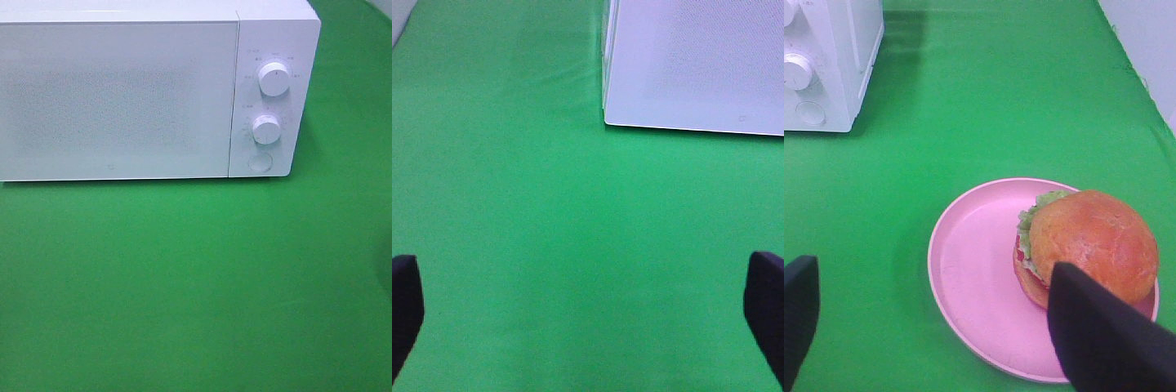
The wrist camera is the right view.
Operator: Along the direction of approach, how far does the burger at (1090, 244) lie ahead of the tips in centimetres? Format: JSON
Robot: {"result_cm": 17.1}
Operator: Looking at this frame, should the TCP go left to align with the pink plate at (975, 270)? Format: JSON
Robot: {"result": false}
Operator: What's the lateral misalignment of the burger at (1090, 244) relative to the jaws in centimetres? Format: JSON Positive means right.
Robot: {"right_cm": 11.9}
